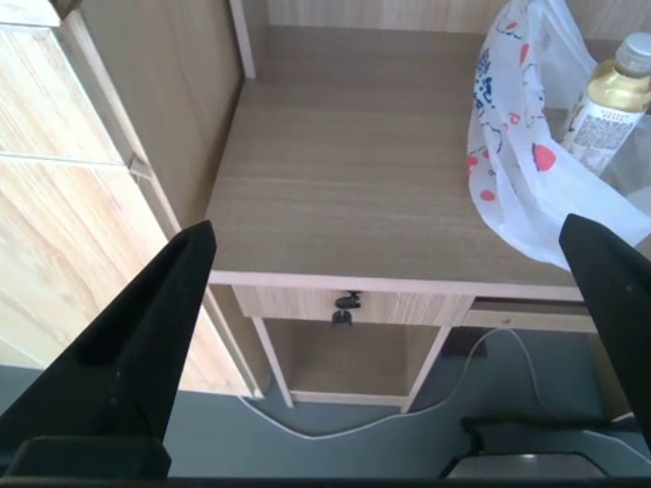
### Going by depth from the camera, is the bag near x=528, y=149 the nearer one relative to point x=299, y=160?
Yes

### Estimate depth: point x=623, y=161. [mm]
I'd estimate 531 millimeters.

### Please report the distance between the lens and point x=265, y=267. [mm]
Somewhere near 474 millimeters.

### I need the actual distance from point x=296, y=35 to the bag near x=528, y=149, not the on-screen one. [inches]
Roughly 17.1 inches.

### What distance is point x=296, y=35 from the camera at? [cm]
The depth is 71.7 centimeters.

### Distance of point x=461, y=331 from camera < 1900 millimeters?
Yes

